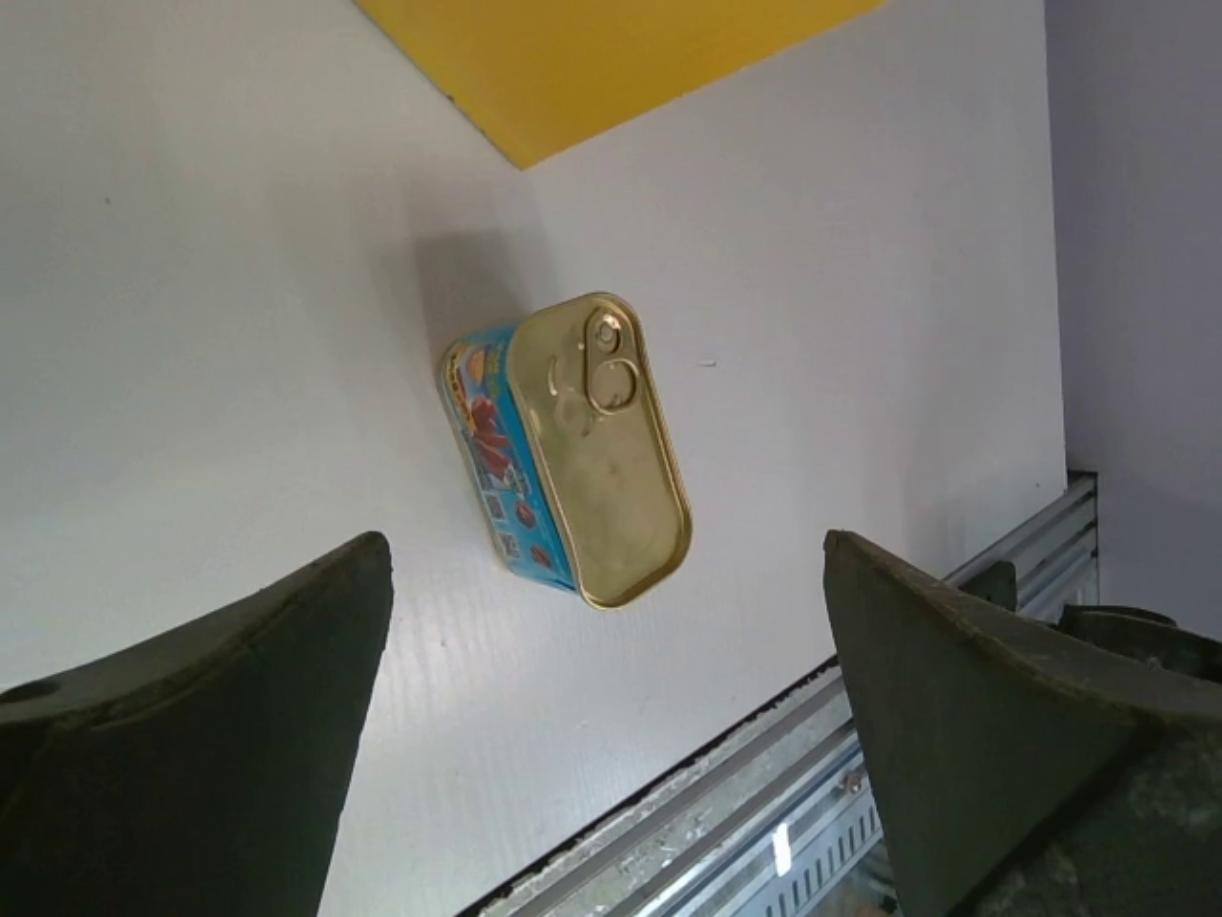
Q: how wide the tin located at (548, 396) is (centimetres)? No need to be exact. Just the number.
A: 7
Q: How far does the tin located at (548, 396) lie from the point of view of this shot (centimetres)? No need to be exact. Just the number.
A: 23
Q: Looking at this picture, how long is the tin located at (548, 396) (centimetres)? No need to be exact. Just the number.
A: 10
